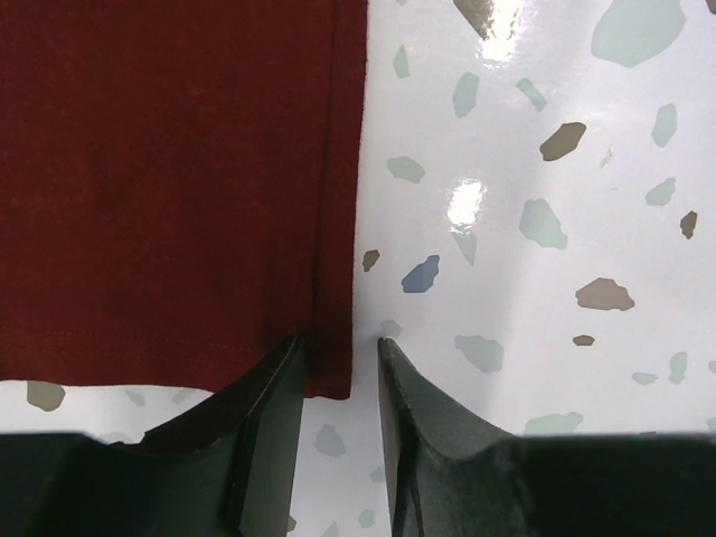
The camera sees the hem @ <336, 223> at a depth of fourteen centimetres.
The distance between the lens and point <186, 119> is twelve centimetres.
Of point <606, 516> and point <29, 423>, the lower depth value goes to point <606, 516>.
Of point <490, 376> and point <414, 113>, the camera is closer to point <414, 113>.
The z-distance from the camera to point <662, 140> is thirteen centimetres.
Seen from the camera, point <110, 281> lies at a depth of fourteen centimetres.
In the real scene, point <186, 119> and the hem @ <336, 223> are separated by five centimetres, point to point.
